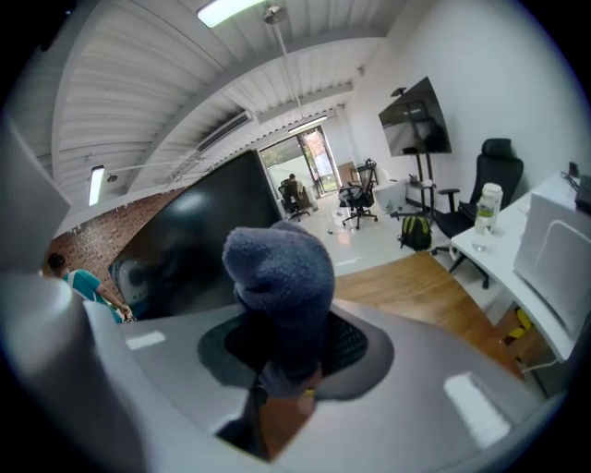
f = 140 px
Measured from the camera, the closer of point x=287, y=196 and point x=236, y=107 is point x=236, y=107.
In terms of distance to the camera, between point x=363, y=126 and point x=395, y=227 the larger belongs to point x=363, y=126.
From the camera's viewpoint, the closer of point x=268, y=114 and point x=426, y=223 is point x=426, y=223.
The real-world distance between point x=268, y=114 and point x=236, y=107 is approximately 92 cm.
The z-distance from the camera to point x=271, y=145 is 456 cm.
